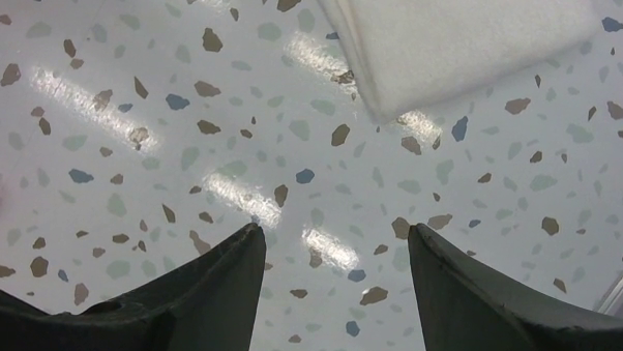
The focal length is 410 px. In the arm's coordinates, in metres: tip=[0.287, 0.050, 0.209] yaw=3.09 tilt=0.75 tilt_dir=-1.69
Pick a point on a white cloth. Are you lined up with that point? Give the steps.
White cloth: pixel (438, 10)
Going straight down, the gripper lands at: (323, 172)
Gap right in the image ≈ 0.084 m
Gap up in the image ≈ 0.123 m
Image right, in the arm's axes = (cos(yaw), sin(yaw)) = (cos(3.09), sin(3.09)) = (-0.999, 0.052)
Image up, in the arm's axes = (-sin(yaw), cos(yaw)) = (-0.052, -0.999)
Move = gap right × image right + gap up × image up = 0.084 × (-0.999, 0.052) + 0.123 × (-0.052, -0.999) = (-0.090, -0.119) m
New position = tip + move = (0.287, 0.050) + (-0.090, -0.119) = (0.197, -0.069) m
Distance to move = √((-0.090)² + (-0.119)²) = 0.149 m
Lined up (within 0.02 m)? 0.149 ≥ 0.02, so no
